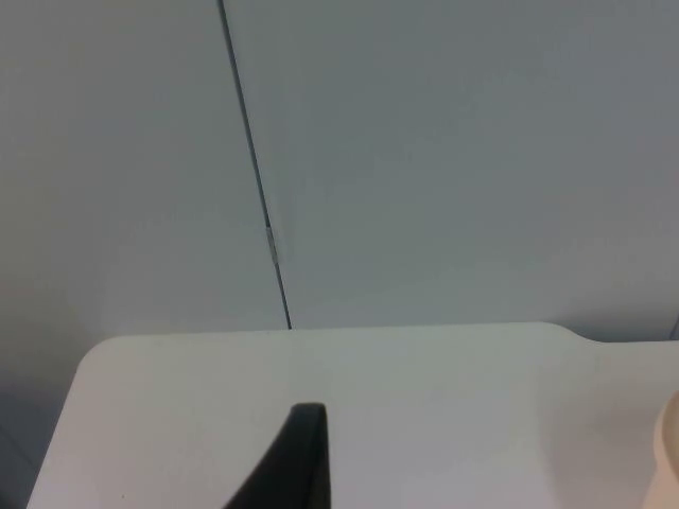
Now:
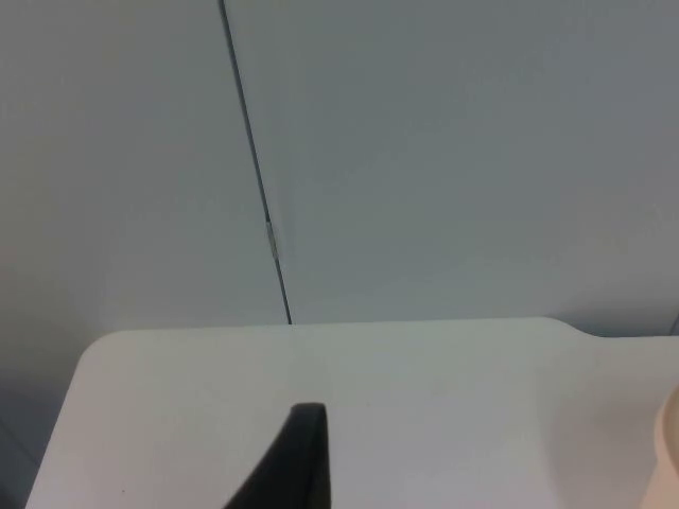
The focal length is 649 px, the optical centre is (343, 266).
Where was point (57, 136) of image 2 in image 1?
[57, 140]
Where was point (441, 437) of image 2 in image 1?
[441, 442]
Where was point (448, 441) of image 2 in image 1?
[447, 446]
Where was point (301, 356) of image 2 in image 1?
[301, 361]
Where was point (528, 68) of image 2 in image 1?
[527, 72]
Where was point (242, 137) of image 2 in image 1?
[241, 141]
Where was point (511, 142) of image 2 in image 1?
[510, 147]
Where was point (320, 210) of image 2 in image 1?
[320, 214]
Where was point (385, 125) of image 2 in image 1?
[384, 130]
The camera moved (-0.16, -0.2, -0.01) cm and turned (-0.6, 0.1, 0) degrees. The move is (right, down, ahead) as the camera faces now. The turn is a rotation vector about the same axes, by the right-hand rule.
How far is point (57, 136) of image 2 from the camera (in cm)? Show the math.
Same point in image 1: (57, 140)
Lens distortion: small
Corrected for the turn = (57, 140) rotated by (0.6, -0.1, 0) degrees = (55, 133)
Shift in y = 133 - 136 = -3 px, too small to triangulate
Depth by eye ≈ 51.0 cm
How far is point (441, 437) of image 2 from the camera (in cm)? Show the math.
Same point in image 1: (441, 442)
Lens distortion: small
Corrected for the turn = (441, 442) rotated by (0.6, -0.1, 0) degrees = (440, 435)
Shift in y = 435 - 437 = -2 px, too small to triangulate
Depth by eye ≈ 57.1 cm
